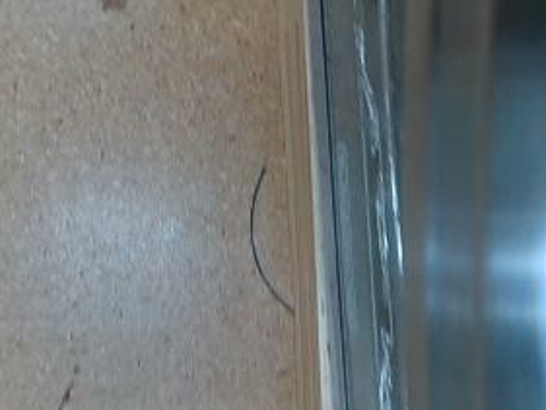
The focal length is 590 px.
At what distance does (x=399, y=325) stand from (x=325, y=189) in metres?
0.058

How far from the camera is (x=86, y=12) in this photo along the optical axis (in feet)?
0.905

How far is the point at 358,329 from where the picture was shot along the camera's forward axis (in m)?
0.225

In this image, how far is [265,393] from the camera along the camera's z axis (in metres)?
0.312

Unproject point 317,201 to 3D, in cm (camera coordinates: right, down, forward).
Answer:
(1.8, -0.2, 23.5)

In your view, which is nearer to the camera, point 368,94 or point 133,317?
point 368,94

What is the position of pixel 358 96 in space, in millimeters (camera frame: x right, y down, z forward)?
(31, -39, 213)

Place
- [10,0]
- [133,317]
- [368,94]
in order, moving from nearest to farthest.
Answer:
[368,94]
[10,0]
[133,317]

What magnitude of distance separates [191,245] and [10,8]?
0.136 metres

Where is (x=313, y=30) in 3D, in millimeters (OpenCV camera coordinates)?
(15, -65, 221)

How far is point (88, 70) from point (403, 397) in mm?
198

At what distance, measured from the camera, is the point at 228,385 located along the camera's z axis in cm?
30.8

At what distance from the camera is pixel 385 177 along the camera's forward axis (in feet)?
0.714

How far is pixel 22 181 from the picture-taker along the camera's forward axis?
0.281 metres

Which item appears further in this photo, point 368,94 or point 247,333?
point 247,333

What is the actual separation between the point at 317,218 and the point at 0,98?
157 mm

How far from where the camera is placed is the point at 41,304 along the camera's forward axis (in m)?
0.290

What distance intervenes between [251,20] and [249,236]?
106 mm

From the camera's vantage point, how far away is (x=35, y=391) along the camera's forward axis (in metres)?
0.294

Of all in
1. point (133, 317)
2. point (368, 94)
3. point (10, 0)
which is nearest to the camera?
point (368, 94)

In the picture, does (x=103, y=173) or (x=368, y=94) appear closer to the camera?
(x=368, y=94)

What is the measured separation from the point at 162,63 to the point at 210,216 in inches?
3.05

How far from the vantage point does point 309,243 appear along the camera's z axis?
0.255 metres
